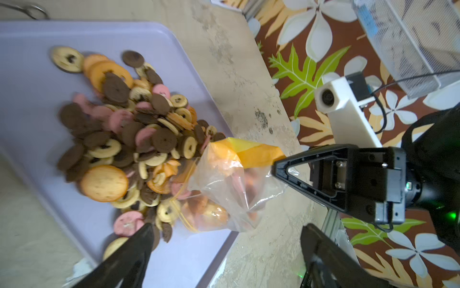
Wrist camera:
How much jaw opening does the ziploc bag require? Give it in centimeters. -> 10.3
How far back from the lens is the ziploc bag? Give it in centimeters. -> 16.3
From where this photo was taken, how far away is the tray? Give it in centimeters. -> 18.5
